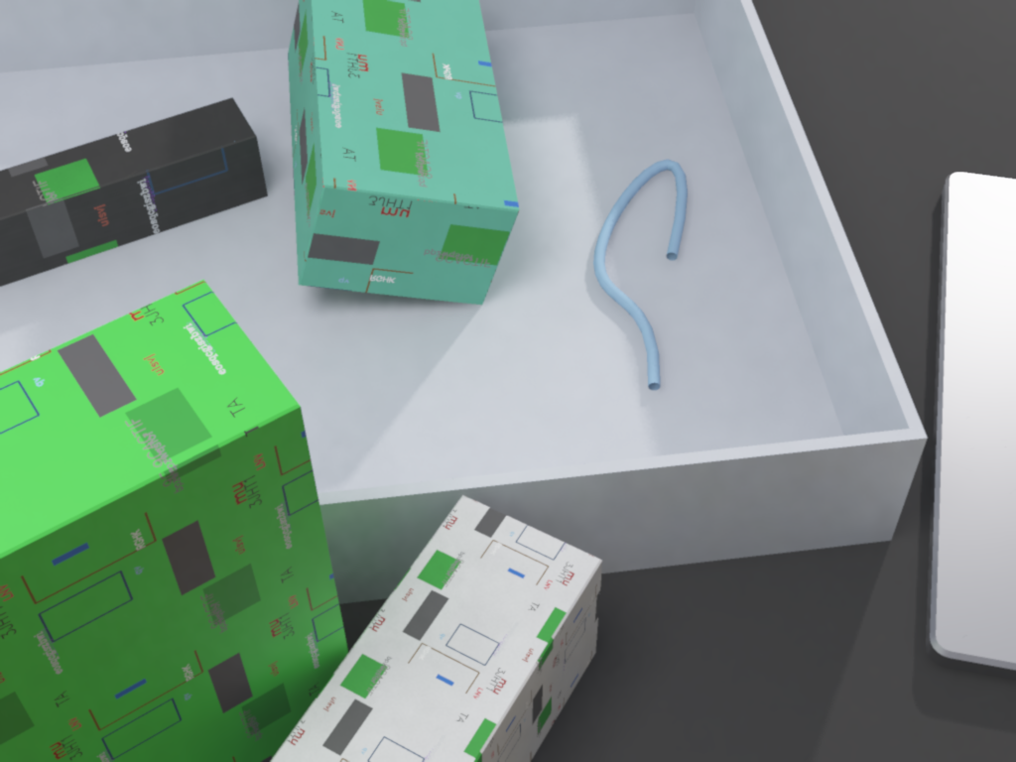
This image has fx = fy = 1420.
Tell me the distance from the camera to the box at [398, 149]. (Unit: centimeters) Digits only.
68.5
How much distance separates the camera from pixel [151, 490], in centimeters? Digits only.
40.0
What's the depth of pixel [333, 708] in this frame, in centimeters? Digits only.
50.6
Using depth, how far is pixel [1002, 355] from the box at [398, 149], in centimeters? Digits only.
31.0
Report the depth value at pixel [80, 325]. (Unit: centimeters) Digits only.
72.2
